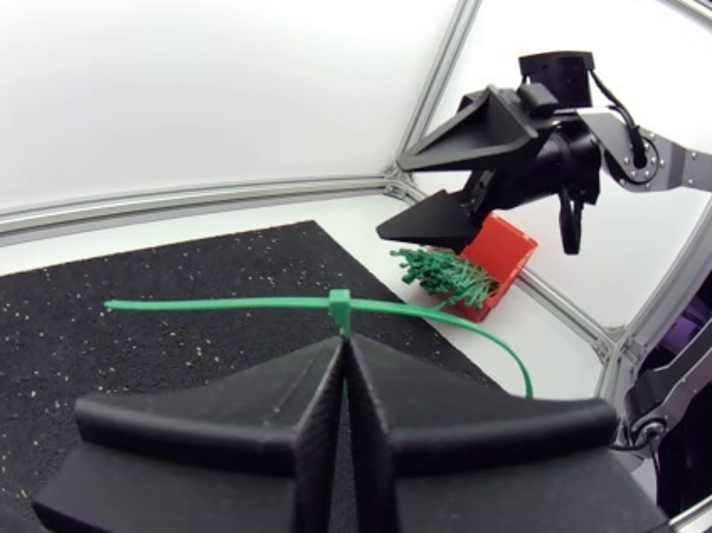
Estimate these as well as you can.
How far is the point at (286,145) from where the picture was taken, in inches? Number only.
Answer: 27.9
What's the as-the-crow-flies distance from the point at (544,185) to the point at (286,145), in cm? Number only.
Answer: 54.6
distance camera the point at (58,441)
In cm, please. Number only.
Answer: 22.9
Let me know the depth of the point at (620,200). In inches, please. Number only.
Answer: 25.6
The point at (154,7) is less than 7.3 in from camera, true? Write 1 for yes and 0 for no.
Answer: 0
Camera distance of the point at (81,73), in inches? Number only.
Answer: 14.2
